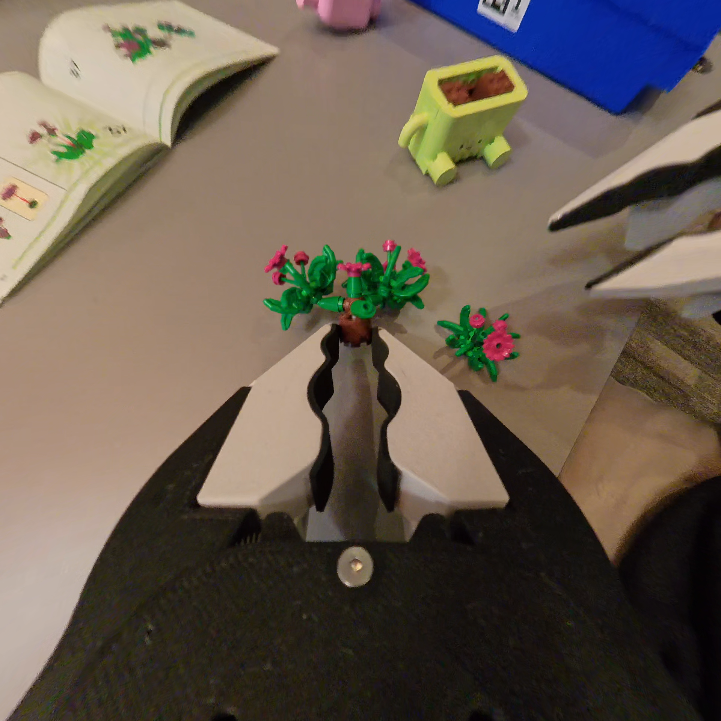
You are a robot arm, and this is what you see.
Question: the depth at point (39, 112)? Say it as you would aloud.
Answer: eighteen centimetres

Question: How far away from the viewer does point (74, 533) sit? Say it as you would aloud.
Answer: thirteen centimetres

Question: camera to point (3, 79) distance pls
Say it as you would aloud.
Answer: nineteen centimetres

